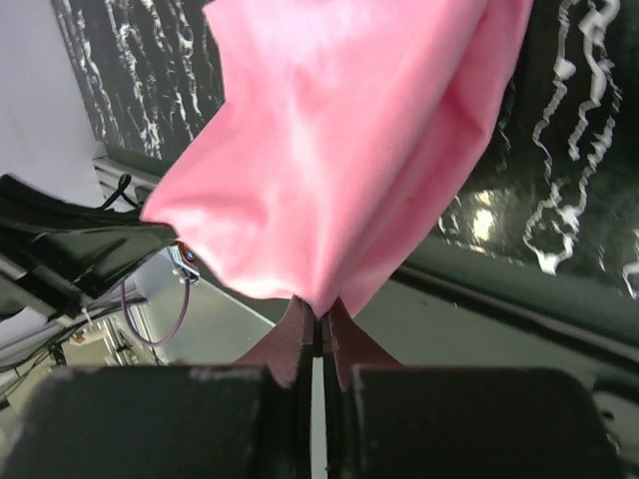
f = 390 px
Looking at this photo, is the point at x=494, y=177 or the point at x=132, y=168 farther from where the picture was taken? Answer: the point at x=132, y=168
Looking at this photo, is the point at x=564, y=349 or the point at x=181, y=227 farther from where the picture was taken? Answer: the point at x=181, y=227
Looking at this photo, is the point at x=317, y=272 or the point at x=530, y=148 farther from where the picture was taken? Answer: the point at x=530, y=148
